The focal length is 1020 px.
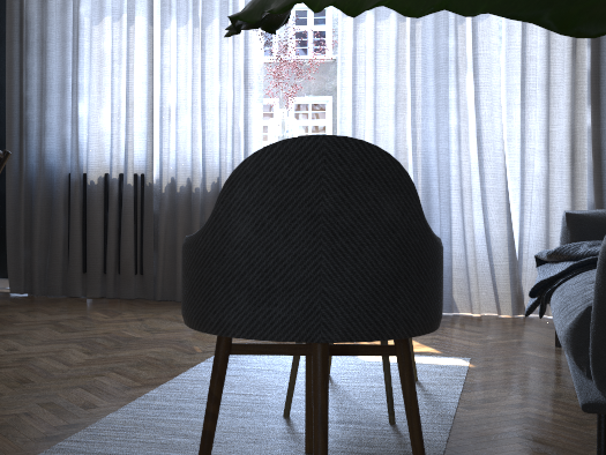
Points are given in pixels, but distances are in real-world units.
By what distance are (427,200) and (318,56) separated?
1.18 m

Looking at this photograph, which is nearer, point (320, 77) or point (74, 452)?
point (74, 452)

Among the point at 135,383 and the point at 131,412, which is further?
the point at 135,383

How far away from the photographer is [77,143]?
6024 mm

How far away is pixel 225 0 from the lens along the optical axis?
5755 mm

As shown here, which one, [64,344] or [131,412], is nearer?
[131,412]

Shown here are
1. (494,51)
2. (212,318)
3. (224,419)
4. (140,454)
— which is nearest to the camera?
(212,318)

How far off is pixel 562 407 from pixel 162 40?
343 centimetres

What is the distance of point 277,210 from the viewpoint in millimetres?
2231

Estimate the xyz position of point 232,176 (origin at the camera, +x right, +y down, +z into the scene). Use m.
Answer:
(-0.16, -0.11, 2.27)

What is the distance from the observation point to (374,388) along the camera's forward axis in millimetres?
3530

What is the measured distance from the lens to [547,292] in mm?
3716

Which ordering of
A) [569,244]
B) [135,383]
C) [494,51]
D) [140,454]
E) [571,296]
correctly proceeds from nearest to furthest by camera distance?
[140,454] → [571,296] → [135,383] → [569,244] → [494,51]

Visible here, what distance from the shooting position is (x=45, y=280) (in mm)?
6145

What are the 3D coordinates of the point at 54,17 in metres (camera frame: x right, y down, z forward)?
(-1.49, -1.26, 6.05)

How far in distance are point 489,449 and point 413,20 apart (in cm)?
326

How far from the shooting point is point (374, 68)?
5638 millimetres

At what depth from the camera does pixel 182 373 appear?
147 inches

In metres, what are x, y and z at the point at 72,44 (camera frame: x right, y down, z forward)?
(-1.37, -1.09, 6.00)

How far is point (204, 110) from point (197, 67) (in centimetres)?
25

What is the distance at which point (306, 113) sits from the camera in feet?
20.1

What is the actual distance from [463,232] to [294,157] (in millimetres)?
3455

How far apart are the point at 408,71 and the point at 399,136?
0.37 meters
